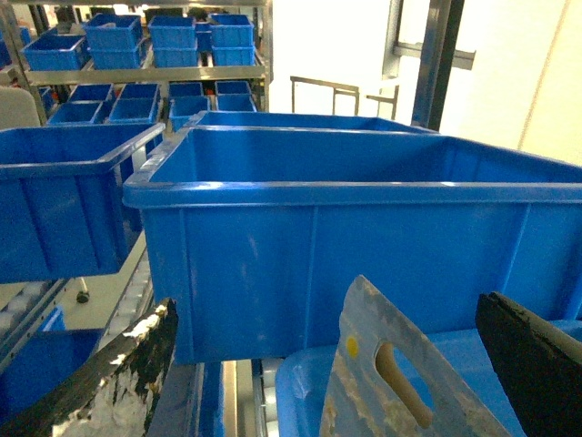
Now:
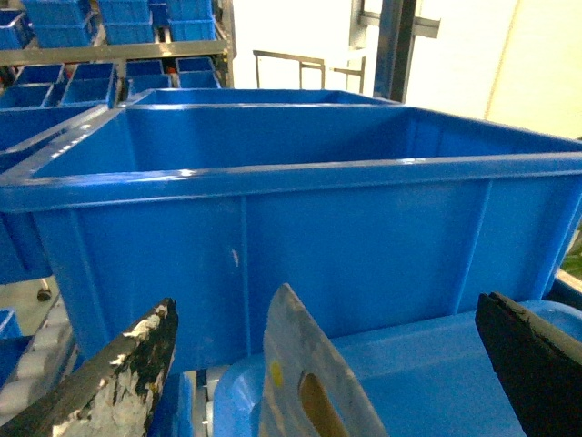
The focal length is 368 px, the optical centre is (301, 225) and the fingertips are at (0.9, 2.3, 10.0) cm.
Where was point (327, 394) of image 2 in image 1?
[401, 358]
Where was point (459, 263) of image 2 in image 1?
[497, 280]
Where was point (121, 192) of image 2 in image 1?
[221, 197]
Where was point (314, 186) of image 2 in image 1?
[372, 201]
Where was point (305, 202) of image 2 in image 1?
[363, 215]
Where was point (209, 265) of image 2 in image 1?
[281, 264]
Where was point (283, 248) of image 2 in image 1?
[342, 254]
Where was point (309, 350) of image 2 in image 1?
[386, 324]
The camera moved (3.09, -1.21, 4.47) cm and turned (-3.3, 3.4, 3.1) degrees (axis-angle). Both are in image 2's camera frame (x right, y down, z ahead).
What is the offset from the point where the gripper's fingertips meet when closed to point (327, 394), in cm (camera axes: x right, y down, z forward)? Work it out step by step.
Same point in image 1: (401, 358)
Lens distortion: small
Without the rotation = (401, 358) rotated by (3.3, -3.4, -3.1) degrees = (383, 328)
Disparity in y = 328 - 394 = -66 px
Pixels from centre = 328 - 225 = 103 px
Depth = (focal length · move down - pixels from centre · move ahead) / disparity = (368 · (-1.21) - 103 · 4.47) / (-66) = (-445.28 - 460.41) / (-66) = -905.69 / (-66) = 13.7 cm
Right of the camera = (x - centre x) · depth / focal length = (327 - 301) · 13.7 / 368 = 1.0 cm
Down from the camera = (y - centre y) · depth / focal length = (394 - 225) · 13.7 / 368 = 6.3 cm
Offset = (right, down, depth) - fingertips = (1.0, 6.3, 13.7) - (0.9, 2.3, 10.0) = (0.1, 4.0, 3.7) cm
Between the fingers? no
